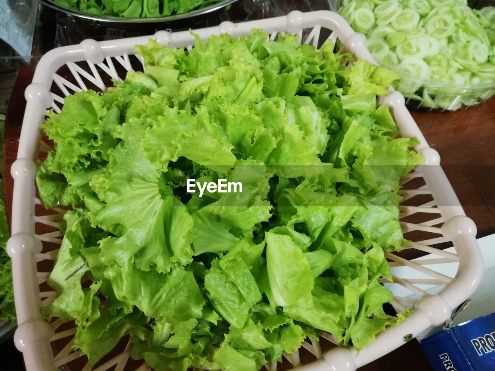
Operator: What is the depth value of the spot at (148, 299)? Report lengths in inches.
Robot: 14.3 in
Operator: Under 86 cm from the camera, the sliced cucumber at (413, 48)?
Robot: yes
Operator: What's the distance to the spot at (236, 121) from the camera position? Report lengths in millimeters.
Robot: 374 mm
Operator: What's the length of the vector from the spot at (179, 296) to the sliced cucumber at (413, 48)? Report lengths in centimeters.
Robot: 38.1 cm
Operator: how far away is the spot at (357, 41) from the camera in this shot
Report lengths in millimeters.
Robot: 510 mm
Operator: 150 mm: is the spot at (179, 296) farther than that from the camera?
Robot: yes
